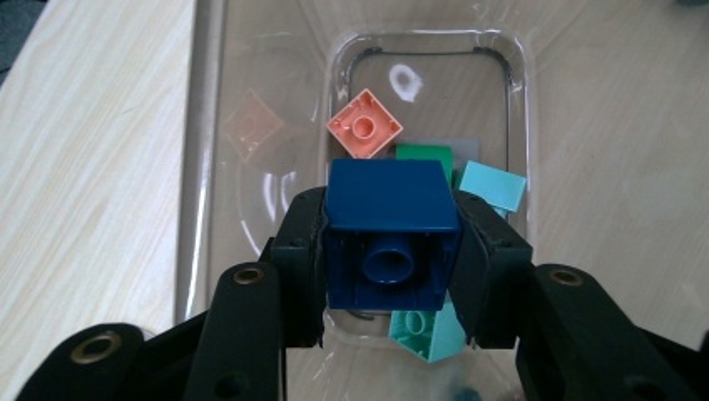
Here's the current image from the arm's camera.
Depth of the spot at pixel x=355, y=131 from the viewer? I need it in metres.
0.207

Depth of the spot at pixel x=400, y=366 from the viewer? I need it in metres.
0.222

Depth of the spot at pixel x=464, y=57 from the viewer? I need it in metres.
0.229

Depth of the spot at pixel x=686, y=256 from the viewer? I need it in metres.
0.211

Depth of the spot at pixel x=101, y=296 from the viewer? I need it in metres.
0.243

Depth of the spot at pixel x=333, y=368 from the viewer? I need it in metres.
0.225

